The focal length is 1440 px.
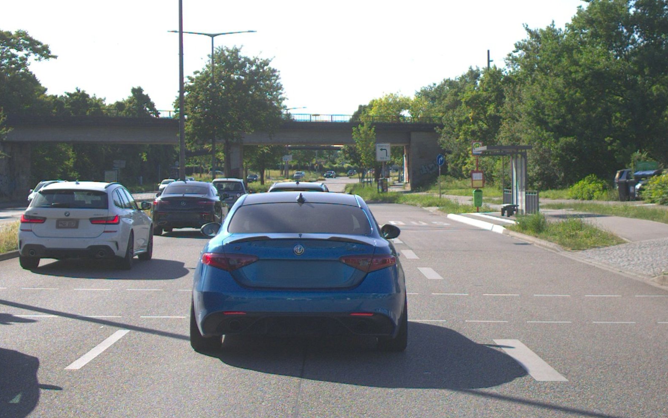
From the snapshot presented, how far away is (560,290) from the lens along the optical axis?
2105 cm

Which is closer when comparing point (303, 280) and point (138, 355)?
point (303, 280)

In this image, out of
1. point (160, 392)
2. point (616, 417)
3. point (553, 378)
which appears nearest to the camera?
point (616, 417)

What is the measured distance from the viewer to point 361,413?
9.69 m

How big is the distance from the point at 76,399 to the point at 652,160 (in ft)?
213

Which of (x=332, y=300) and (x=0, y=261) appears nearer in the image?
(x=332, y=300)

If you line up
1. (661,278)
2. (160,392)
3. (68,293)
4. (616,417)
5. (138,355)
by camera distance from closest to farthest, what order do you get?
(616,417)
(160,392)
(138,355)
(68,293)
(661,278)

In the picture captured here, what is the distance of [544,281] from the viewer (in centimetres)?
2300

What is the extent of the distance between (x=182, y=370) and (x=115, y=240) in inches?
433

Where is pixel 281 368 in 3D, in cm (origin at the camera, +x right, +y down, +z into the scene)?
(-43, 129, 1179)

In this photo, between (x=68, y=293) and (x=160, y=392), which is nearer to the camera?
(x=160, y=392)

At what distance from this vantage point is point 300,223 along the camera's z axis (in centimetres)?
1186

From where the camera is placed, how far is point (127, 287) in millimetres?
20285

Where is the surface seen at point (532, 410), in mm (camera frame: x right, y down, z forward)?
(1340, 1355, 9775)

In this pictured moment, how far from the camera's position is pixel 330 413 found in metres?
9.70

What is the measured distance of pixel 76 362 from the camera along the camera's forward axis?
1215cm

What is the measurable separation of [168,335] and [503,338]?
10.9ft

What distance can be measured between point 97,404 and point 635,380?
167 inches

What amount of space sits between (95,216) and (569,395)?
13.3 meters

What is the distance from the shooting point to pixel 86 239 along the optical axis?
22551mm

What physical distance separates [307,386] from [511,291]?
34.1 ft

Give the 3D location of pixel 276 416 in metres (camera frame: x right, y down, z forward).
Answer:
(-0.37, 1.34, 9.38)

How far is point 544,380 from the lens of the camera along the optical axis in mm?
11308
